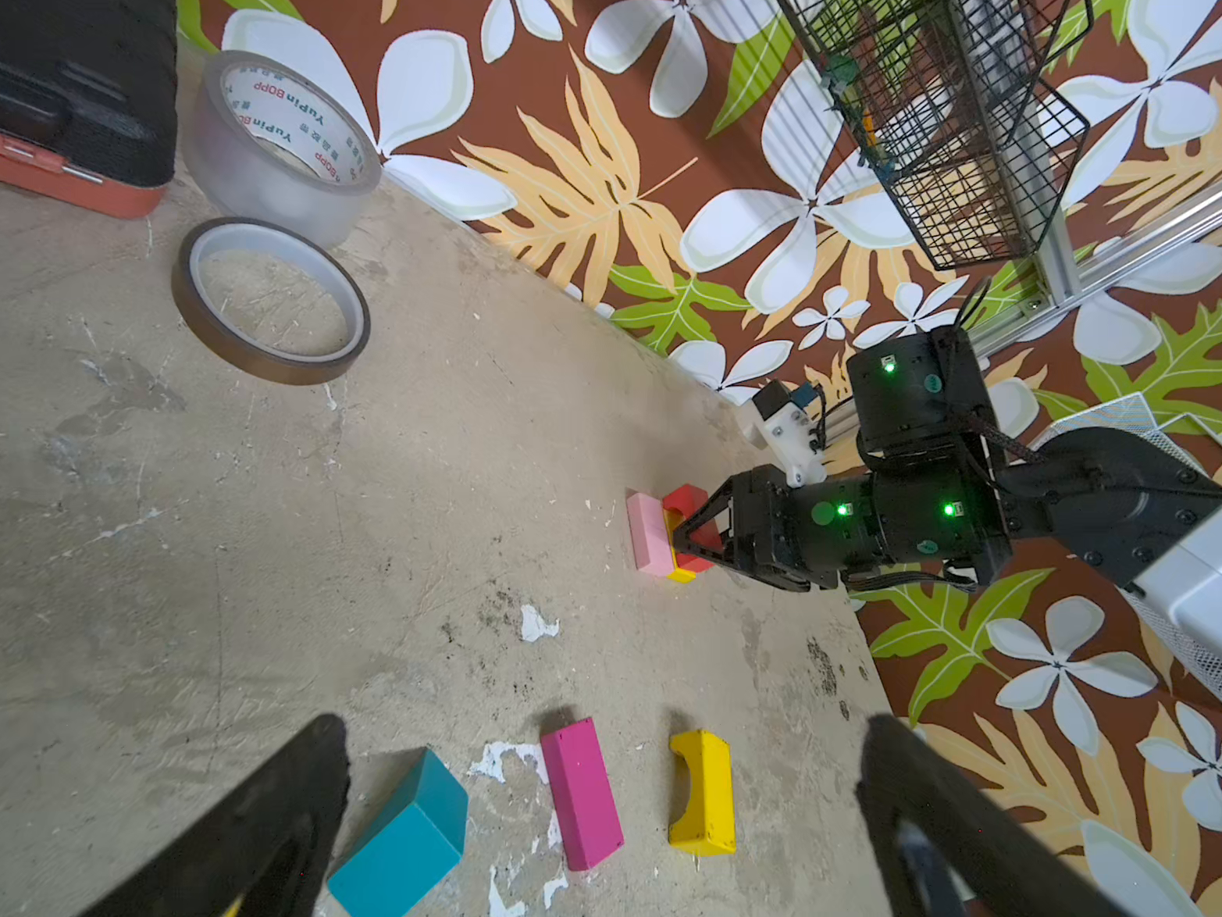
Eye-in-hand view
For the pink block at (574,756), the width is 30 mm.
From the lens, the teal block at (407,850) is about 202 mm away.
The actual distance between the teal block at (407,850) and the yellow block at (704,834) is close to 178 mm.
